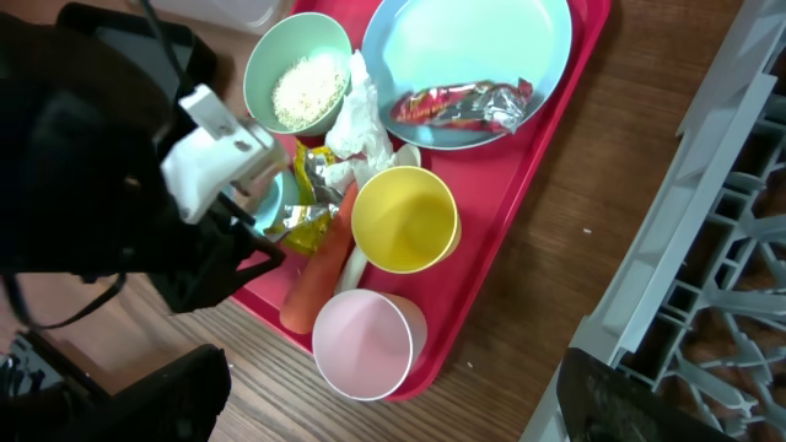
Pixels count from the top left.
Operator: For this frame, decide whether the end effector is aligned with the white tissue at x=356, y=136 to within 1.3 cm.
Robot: No.
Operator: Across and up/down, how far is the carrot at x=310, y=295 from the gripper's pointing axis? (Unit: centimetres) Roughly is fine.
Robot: 7 cm to the left / 14 cm down.
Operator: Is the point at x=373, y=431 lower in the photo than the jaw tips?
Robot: Yes.
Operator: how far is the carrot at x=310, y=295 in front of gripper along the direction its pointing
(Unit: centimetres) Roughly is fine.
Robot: 22 cm.
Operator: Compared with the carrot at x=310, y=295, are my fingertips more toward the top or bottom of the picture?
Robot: Bottom.
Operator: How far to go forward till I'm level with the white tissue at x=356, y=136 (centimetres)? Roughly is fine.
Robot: 25 cm.
